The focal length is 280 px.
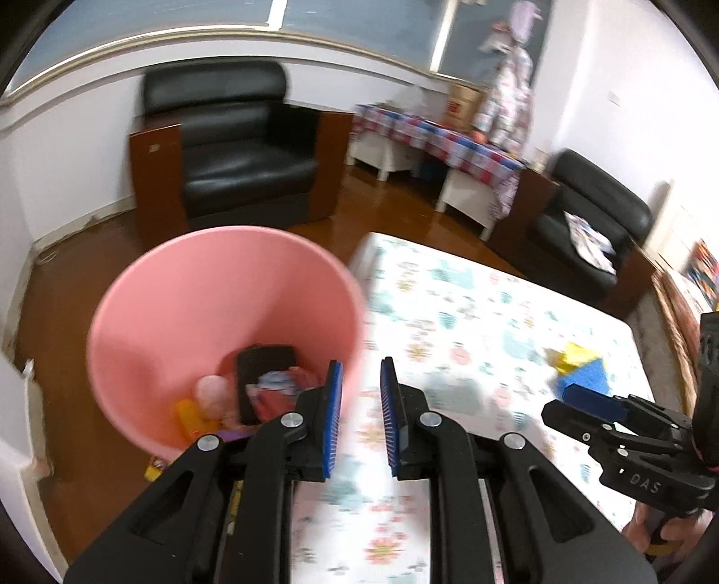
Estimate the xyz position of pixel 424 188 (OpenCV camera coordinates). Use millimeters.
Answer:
(496, -839, 2005)

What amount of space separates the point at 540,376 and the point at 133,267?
0.420m

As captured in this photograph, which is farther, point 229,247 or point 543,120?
point 543,120

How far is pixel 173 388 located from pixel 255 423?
0.366ft

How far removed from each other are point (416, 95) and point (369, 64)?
43.0cm

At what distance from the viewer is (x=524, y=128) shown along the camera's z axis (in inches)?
54.68

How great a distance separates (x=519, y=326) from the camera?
29.5 cm

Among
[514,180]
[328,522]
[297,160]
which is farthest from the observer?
[514,180]

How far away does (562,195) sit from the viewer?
4.348 ft

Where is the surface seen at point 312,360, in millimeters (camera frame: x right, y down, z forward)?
(-56, 74, 311)

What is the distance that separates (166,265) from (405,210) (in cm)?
155.7

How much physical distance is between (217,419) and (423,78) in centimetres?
270.5

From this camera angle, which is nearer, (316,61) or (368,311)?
(368,311)

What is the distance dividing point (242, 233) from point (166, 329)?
132mm

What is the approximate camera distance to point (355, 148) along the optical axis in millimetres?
1962

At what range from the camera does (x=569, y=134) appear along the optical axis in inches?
50.40

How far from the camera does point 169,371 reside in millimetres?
250

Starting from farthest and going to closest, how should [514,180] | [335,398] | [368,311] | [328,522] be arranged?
[514,180] > [368,311] > [328,522] > [335,398]

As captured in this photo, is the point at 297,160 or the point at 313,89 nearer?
the point at 297,160

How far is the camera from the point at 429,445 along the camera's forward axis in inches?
2.77

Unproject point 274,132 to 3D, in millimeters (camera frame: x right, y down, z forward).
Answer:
(-420, -799, 1137)

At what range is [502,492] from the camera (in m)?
0.052

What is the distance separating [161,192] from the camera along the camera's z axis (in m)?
0.672
